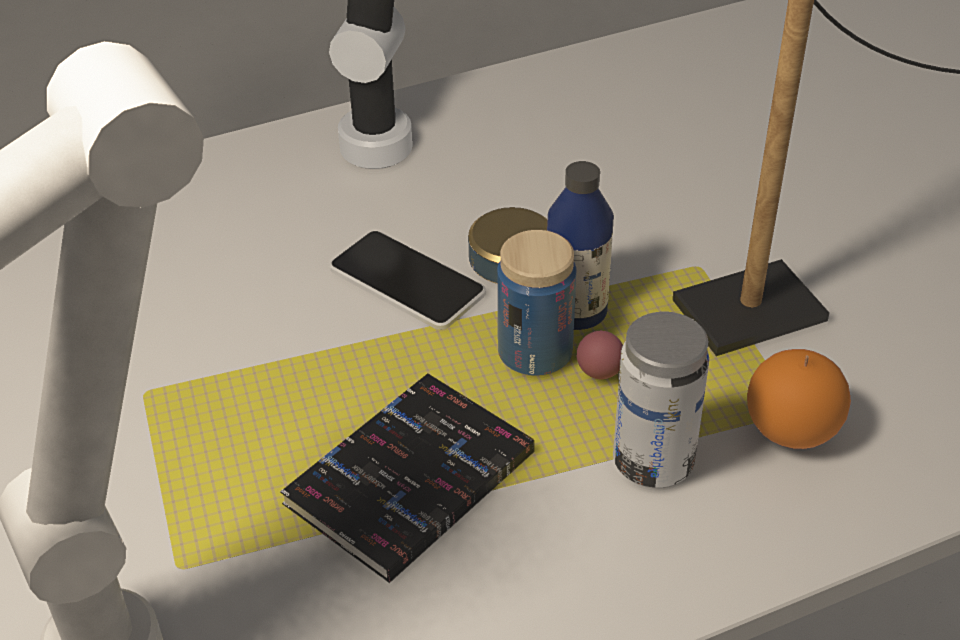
What depth would a depth sensor at the camera report for the ball at column 600, row 354? around 1.17 metres
How much more remote from the camera is pixel column 69, row 16 than pixel column 466, row 463? around 2.26 metres
depth from camera for the phone at column 408, row 279 around 1.29 metres
What distance is the jar at column 536, row 302 from the camera at? around 1.14 metres
Distance from camera to pixel column 503, row 308: does it exceed 3 metres? Return a boolean. false
How far apart are pixel column 69, row 16 and the jar at column 536, row 302 in real space, point to point? around 2.59 metres
Compare the depth of pixel column 539, row 105 and pixel column 95, row 188. Which is farther? pixel column 539, row 105
Which of pixel column 343, row 89 and pixel column 216, row 177 is at the front, depth-wise? pixel column 216, row 177
